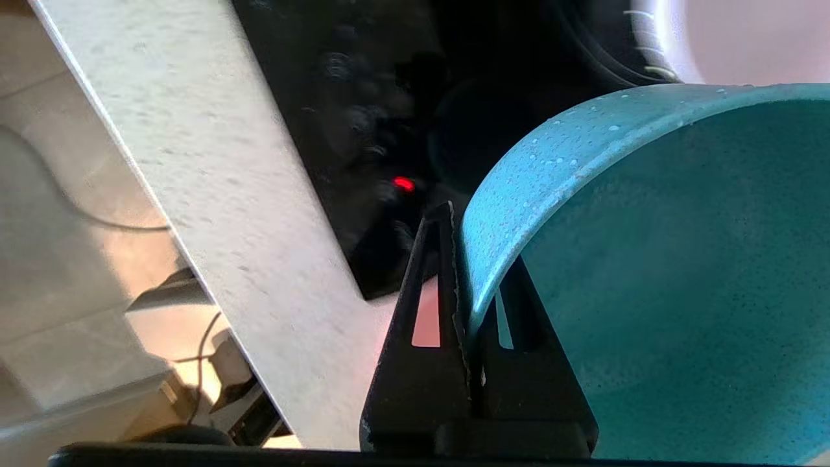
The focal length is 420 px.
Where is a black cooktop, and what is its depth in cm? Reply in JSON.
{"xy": [416, 83], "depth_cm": 25.9}
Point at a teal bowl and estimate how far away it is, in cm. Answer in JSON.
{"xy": [655, 198], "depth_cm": 15.9}
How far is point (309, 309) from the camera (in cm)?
31.2
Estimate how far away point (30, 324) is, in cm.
117.7
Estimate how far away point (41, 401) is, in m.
1.254
